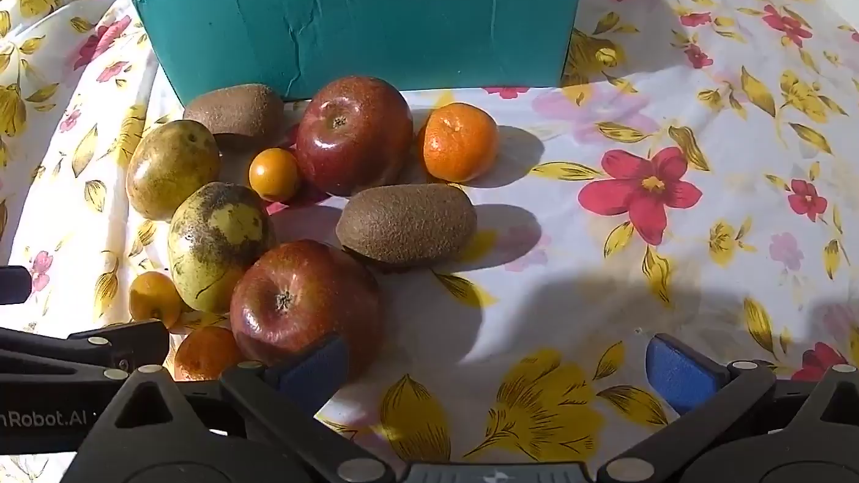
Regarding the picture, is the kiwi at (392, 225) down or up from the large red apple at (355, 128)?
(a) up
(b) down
b

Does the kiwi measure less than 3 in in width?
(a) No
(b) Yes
b

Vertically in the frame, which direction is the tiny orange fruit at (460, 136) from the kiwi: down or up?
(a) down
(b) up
b

